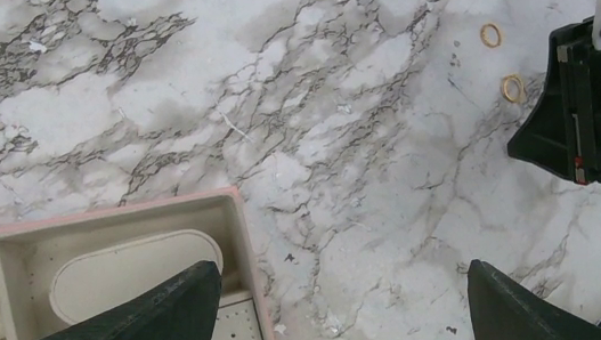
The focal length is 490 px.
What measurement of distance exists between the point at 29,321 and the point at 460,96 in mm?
327

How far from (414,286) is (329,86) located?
0.160m

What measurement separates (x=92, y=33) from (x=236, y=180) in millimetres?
123

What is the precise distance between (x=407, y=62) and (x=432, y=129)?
2.22 inches

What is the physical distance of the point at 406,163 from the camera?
0.371 meters

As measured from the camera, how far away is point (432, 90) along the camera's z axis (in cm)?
39.0

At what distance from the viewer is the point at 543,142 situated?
0.346 metres

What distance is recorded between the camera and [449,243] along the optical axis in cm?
36.9

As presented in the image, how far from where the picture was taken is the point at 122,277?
0.732ft

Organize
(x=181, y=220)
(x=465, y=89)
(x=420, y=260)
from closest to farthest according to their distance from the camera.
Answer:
(x=181, y=220)
(x=420, y=260)
(x=465, y=89)

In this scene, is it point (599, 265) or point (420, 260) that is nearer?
point (420, 260)

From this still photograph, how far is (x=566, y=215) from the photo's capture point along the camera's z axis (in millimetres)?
407

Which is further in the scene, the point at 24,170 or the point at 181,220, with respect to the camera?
the point at 24,170

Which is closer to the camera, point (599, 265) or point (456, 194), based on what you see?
point (456, 194)

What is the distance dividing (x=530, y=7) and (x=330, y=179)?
0.851ft

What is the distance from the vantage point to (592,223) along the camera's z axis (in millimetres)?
414

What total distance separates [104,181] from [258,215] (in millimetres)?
93

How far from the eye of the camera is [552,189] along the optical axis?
1.335 ft

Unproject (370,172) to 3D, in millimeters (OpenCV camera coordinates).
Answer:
(52, 2, 361)

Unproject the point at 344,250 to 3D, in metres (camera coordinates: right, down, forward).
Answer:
(0.032, 0.057, 0.344)

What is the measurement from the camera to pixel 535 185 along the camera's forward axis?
0.402 meters

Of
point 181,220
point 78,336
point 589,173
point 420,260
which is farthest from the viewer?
point 420,260

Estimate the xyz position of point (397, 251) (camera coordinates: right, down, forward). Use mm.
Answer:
(72, 60, 355)
